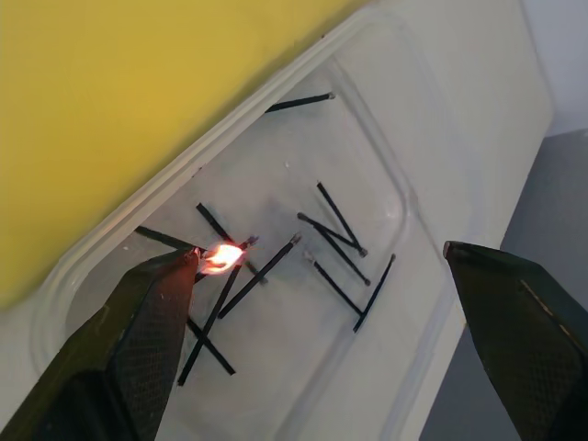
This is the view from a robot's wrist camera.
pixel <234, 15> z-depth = 0.170 metres
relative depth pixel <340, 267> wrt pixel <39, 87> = 0.086 metres
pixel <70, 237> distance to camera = 0.124 metres
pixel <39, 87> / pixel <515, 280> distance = 0.152 metres
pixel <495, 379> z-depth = 0.080 metres
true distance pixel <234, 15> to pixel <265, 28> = 0.018 metres
